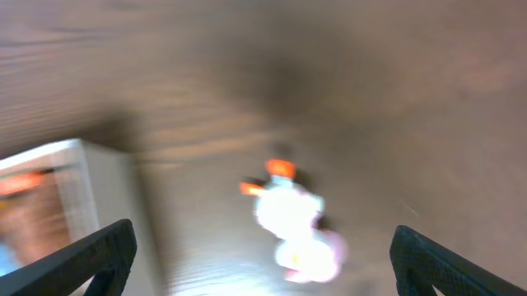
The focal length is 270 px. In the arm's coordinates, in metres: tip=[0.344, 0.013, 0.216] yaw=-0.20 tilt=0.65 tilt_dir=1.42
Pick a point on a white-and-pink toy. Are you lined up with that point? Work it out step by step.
White-and-pink toy: pixel (310, 253)
Where the gripper would land if lowered straight down: (268, 220)
Offset right in the image ≈ 0.041 m
Offset up in the image ≈ -0.031 m
Image right, in the arm's axes = (cos(yaw), sin(yaw)) = (cos(-0.20), sin(-0.20)) = (0.980, -0.199)
Image up, in the arm's axes = (-sin(yaw), cos(yaw)) = (0.199, 0.980)
Move = offset right × image right + offset up × image up = 0.041 × (0.980, -0.199) + (-0.031) × (0.199, 0.980) = (0.034, -0.039) m
Goal = tip + move = (0.344, 0.013) + (0.034, -0.039) = (0.378, -0.026) m
Distance to move = √(0.034² + (-0.039)²) = 0.052 m
Lined up (within 0.02 m)? 0.052 ≥ 0.02, so no
